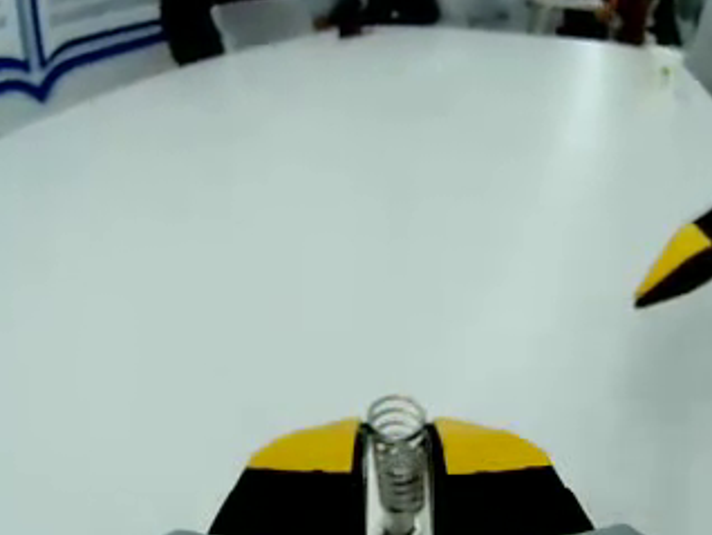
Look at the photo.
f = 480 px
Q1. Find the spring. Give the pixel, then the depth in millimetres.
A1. <397, 460>, 120 mm

